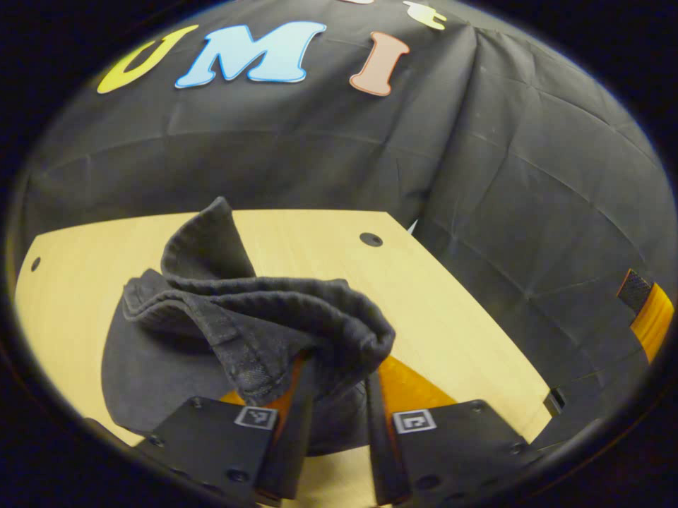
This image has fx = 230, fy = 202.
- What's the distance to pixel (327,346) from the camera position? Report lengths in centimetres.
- Its depth is about 11.5 cm.
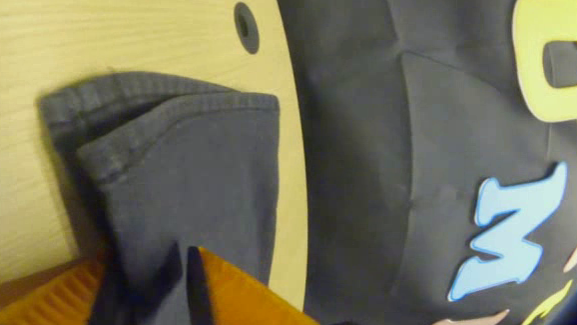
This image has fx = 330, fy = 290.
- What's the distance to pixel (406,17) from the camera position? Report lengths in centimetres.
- Its depth is about 59.2 cm.
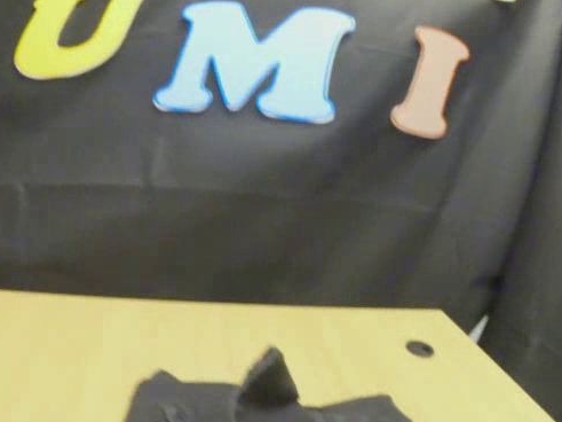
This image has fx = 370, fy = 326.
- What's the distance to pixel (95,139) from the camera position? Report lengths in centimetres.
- Its depth is about 76.5 cm.
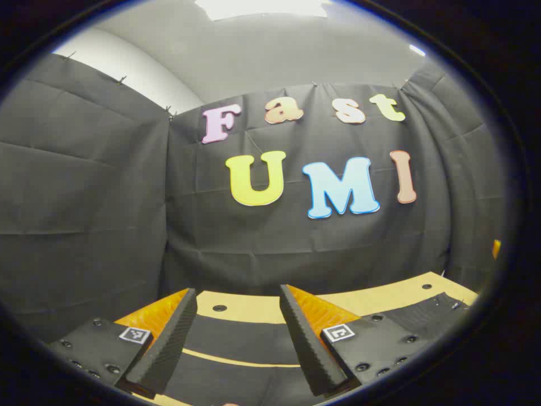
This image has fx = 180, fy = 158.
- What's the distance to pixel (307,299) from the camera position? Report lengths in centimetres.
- Its depth is about 13.7 cm.
